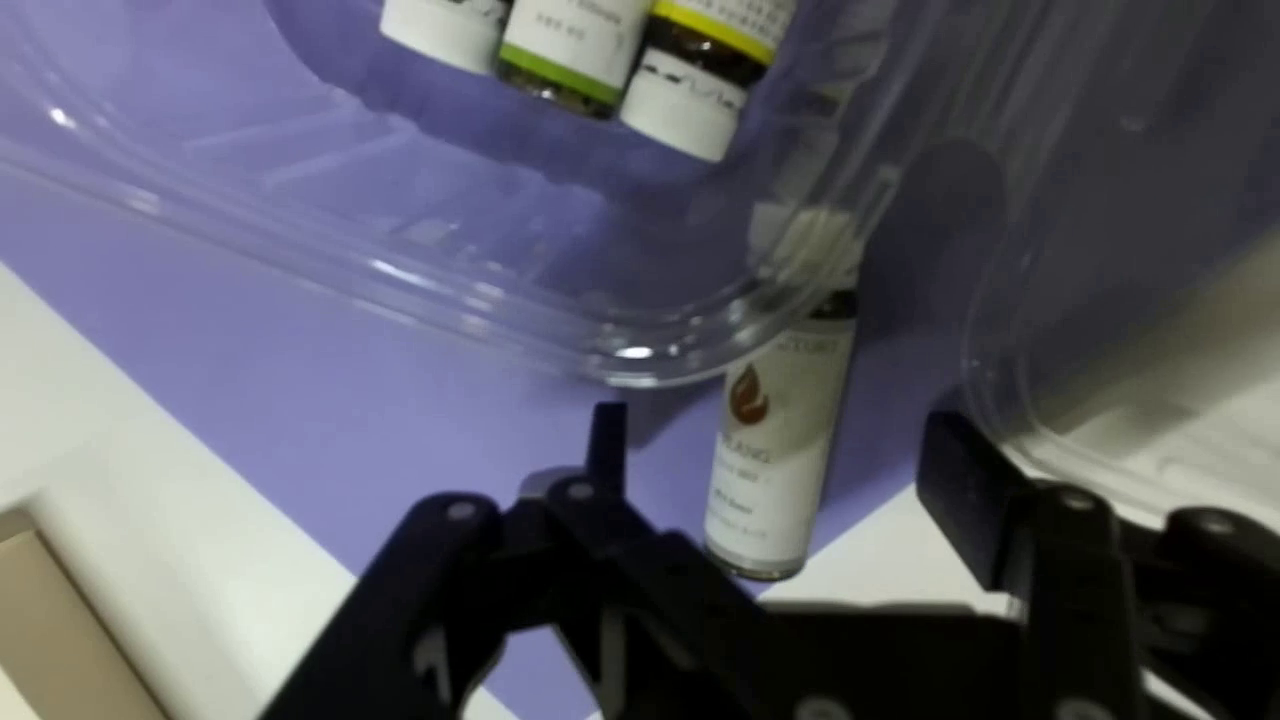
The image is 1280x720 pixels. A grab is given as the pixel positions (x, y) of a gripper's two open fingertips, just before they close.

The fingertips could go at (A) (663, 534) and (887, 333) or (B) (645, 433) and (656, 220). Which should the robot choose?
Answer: B

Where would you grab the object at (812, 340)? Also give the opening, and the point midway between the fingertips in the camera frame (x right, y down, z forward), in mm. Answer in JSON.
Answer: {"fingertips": [[486, 392], [857, 438]], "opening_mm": 88, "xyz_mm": [6, 12, 173]}

